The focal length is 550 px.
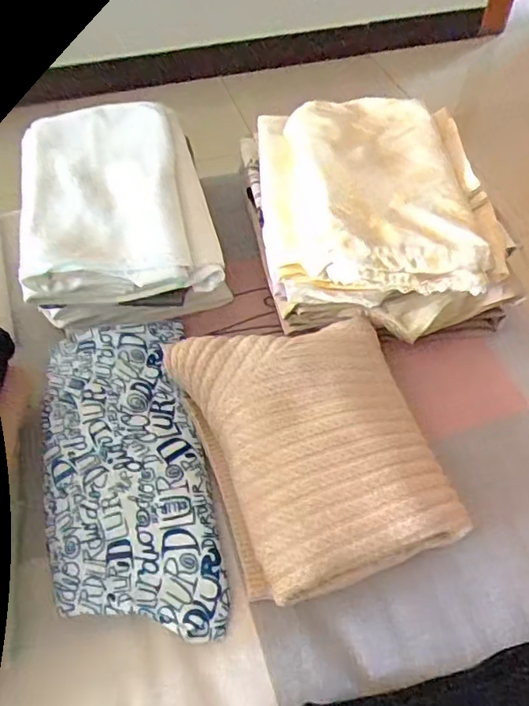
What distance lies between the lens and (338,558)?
387 mm

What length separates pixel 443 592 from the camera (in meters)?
0.419

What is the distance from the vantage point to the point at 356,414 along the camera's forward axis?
17.95 inches

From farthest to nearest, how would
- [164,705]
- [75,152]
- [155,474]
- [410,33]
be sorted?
[410,33], [75,152], [155,474], [164,705]

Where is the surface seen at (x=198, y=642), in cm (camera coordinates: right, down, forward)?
(-4.8, 21.1, 39.7)

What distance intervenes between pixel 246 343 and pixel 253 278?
0.156m

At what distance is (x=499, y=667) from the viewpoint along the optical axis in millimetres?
389

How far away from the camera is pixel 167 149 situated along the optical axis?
1.903ft

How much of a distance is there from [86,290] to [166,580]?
0.275 m

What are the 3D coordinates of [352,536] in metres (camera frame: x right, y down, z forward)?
(0.064, 0.133, 0.395)

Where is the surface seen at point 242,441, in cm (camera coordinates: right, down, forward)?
(-1.8, 7.1, 43.8)

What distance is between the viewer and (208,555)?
1.374 feet

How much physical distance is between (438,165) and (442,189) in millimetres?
47

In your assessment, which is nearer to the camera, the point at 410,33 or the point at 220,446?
the point at 220,446

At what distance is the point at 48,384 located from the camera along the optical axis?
0.506 meters

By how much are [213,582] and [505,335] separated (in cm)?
39.8

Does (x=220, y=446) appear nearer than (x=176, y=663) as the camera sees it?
No

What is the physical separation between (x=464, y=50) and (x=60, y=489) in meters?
2.138

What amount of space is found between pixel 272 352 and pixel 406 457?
0.143 metres

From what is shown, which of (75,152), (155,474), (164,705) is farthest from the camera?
(75,152)

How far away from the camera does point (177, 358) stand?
508 mm

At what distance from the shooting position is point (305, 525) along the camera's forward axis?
1.305ft

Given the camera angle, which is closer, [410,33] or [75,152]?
[75,152]
